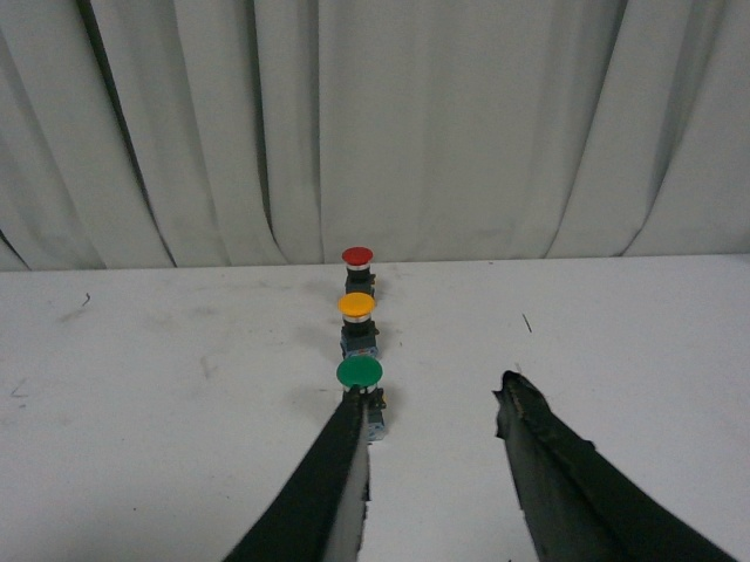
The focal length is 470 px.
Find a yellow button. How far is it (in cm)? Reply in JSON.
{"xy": [355, 305], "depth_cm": 47.2}
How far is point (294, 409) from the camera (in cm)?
45.3
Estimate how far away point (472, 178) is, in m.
0.611
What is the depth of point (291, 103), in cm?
54.8
